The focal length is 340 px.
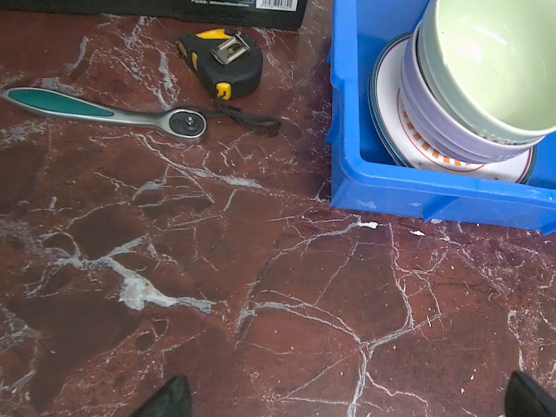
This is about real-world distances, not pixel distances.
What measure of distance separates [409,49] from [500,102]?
11.3 cm

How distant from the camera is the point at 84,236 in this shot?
298mm

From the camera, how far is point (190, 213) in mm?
312

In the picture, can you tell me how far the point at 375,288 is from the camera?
11.99 inches

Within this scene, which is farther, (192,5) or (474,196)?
(192,5)

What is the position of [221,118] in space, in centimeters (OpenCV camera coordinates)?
(-5.1, -8.2, 34.5)

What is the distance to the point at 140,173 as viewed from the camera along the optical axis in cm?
31.9

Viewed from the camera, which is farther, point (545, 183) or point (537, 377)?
point (545, 183)

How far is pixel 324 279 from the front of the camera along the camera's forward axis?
30.3cm

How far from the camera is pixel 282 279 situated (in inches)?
11.81

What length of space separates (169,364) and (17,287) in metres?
0.12

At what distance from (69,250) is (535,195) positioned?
36.5 cm

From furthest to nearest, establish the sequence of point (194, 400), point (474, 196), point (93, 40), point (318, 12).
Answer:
point (318, 12) > point (93, 40) > point (194, 400) > point (474, 196)

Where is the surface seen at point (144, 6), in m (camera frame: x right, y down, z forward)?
(-0.124, -0.183, 0.357)

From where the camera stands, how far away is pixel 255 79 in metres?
0.34

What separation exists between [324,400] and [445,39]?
322mm

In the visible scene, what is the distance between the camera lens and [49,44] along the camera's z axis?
13.78 inches

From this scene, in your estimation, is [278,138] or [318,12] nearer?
[278,138]

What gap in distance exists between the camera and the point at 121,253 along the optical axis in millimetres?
296

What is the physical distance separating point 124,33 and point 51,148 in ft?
0.42

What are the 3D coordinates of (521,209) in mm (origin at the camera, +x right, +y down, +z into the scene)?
(228, 2, 278)

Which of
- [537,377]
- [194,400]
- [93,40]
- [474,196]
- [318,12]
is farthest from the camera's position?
[318,12]

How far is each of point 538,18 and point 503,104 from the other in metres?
0.08
